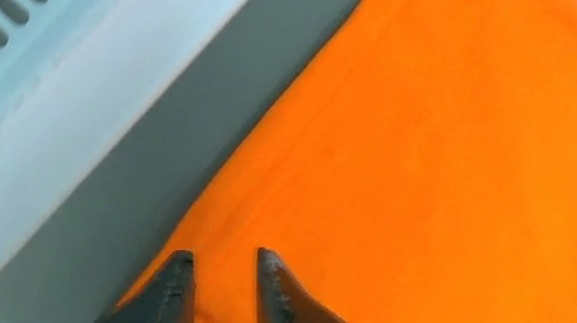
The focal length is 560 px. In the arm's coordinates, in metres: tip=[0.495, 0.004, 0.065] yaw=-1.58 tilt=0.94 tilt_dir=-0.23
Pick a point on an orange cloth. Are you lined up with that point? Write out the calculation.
Orange cloth: at (458, 176)
Spot straight below the gripper: (189, 254)
Offset right in the picture ~ 0.105 m
Offset up in the picture ~ 0.027 m
Picture right, in the arm's axes = (cos(yaw), sin(yaw)) = (cos(-1.58), sin(-1.58)) = (-0.009, -1.000)
Picture up, in the arm's axes = (-sin(yaw), cos(yaw)) = (1.000, -0.009)
Move = offset right * picture right + offset up * picture up = 0.105 * (-0.009, -1.000) + 0.027 * (1.000, -0.009) = (0.026, -0.105) m
Goal = tip + move = (0.495, 0.004) + (0.026, -0.105) = (0.521, -0.101) m
Length of the move = sqrt(0.026**2 + (-0.105)**2) = 0.108 m
Lined up (within 0.02 m)? 0.108 >= 0.02, so no
